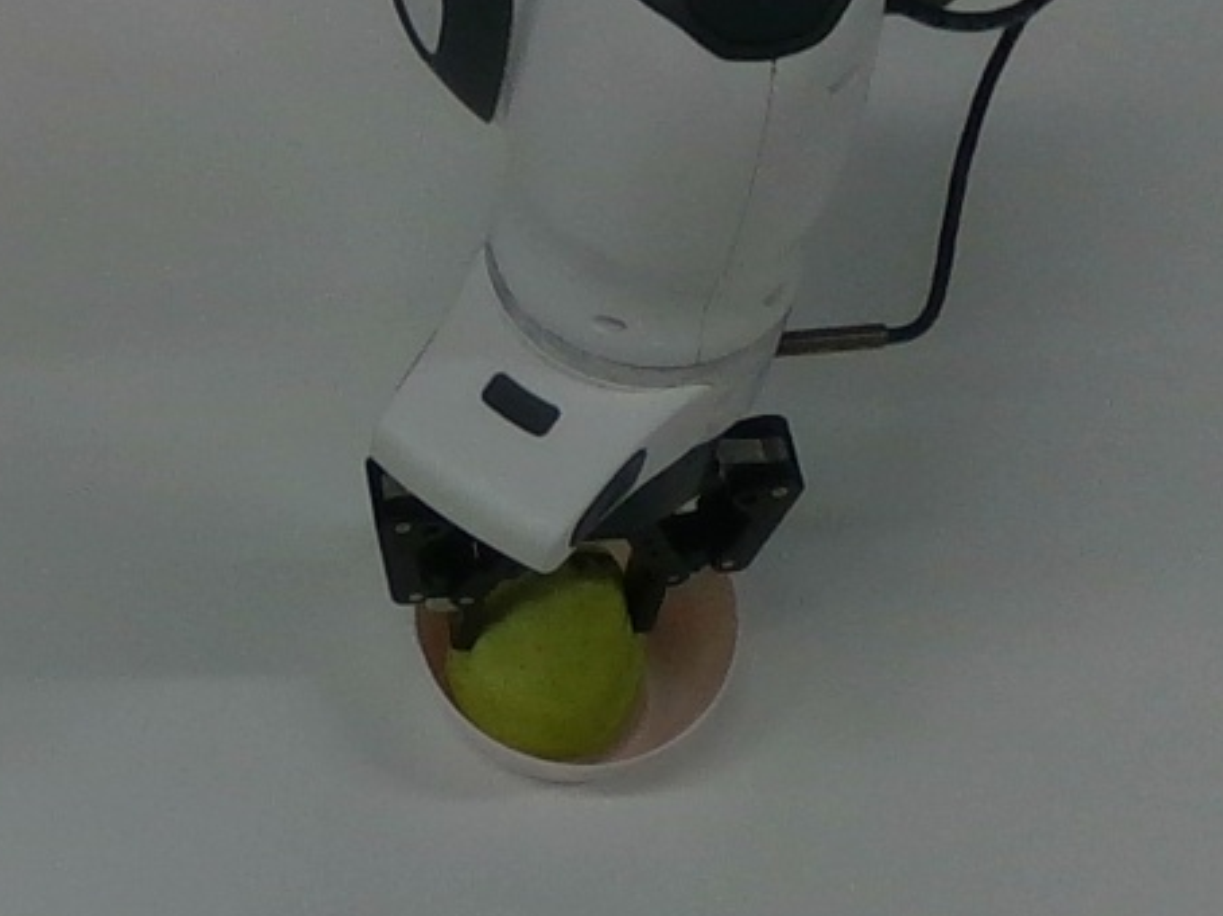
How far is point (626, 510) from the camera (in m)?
0.719
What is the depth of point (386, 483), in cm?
76.5
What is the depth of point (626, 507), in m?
0.719
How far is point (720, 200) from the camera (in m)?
0.577
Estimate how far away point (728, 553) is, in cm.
80.8
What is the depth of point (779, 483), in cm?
77.1
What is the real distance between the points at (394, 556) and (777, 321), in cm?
17.7
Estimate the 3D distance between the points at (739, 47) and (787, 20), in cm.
1.3
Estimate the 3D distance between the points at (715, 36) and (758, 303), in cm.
10.8
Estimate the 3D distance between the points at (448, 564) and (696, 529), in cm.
8.6
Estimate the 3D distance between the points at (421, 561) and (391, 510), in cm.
3.3
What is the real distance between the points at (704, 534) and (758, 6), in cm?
30.0
